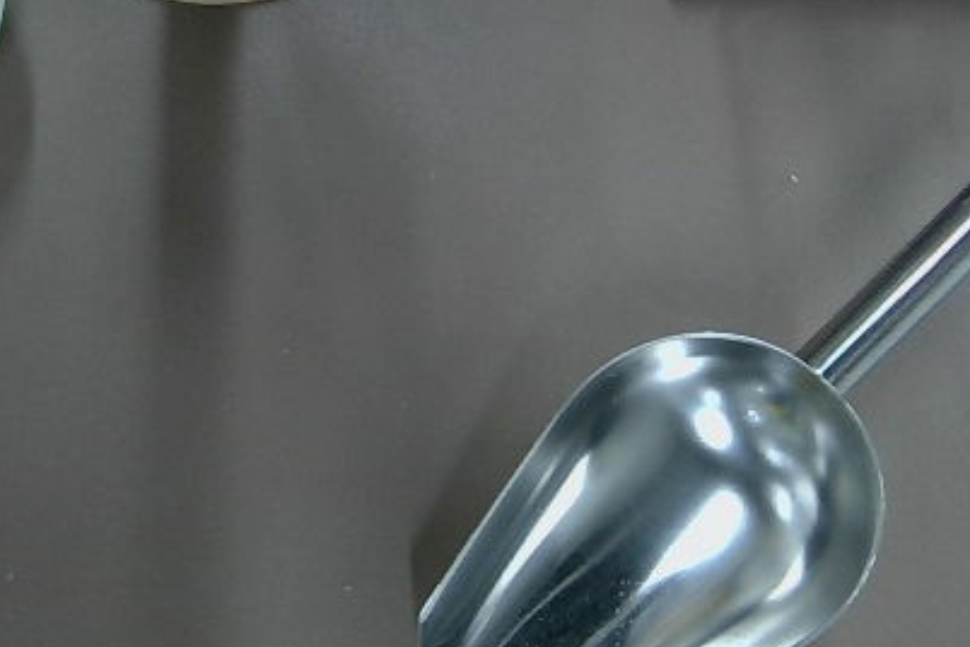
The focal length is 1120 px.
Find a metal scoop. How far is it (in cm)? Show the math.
Position in the image: (669, 554)
Endpoints: (644, 344), (877, 544)
Span in the image = sqrt((877 - 644)^2 + (544 - 344)^2) = 307 px
True span: about 8.7 cm
Depth = focal length * true span / span in the image = 1120 * 8.7 / 307 = 31.7 cm
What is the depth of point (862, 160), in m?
0.39
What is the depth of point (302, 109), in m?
0.38
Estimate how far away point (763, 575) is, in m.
0.33
